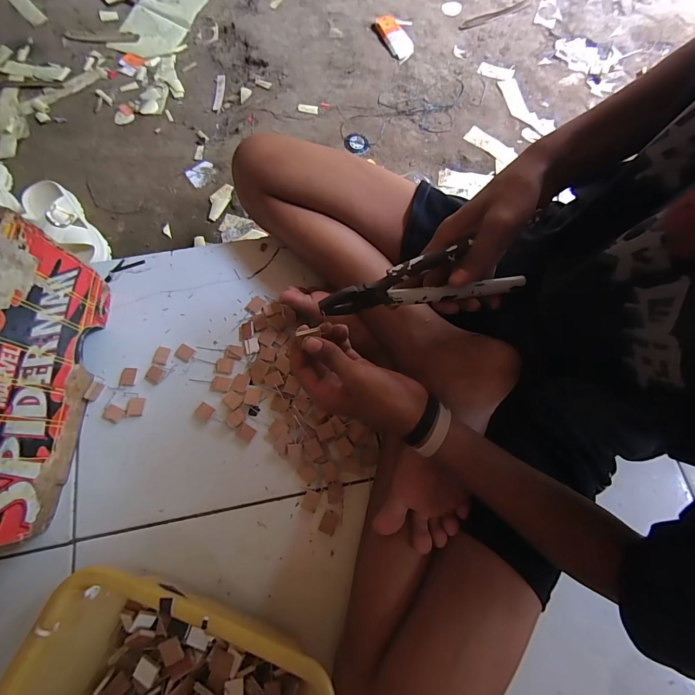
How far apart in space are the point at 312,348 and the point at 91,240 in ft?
1.887

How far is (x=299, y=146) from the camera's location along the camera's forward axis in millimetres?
463

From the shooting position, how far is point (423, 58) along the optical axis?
817 mm

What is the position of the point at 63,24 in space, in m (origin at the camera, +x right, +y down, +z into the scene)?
(-0.754, -0.856, 0.915)

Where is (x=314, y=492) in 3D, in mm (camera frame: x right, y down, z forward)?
(-43, 188, 446)

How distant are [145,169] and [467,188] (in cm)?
69.2

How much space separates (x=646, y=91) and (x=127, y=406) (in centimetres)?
64.1

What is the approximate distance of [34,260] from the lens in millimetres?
396

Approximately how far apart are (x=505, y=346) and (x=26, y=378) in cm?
52.5

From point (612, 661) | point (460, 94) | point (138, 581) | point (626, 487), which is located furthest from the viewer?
point (460, 94)

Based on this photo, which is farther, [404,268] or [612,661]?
[612,661]

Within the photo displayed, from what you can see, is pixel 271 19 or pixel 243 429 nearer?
pixel 243 429

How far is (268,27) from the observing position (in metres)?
0.848

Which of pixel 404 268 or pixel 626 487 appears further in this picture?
pixel 626 487

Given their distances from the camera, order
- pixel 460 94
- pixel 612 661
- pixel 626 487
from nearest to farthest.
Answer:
pixel 612 661 < pixel 626 487 < pixel 460 94

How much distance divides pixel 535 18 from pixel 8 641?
1.493 metres

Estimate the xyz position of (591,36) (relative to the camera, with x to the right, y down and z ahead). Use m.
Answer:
(0.579, -0.737, 0.817)

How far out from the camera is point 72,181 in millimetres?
729

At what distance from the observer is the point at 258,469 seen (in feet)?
1.486

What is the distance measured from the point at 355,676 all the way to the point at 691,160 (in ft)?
1.611

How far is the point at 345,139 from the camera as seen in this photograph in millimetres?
743

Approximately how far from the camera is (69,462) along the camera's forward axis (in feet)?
1.460

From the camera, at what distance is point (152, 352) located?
1.628ft
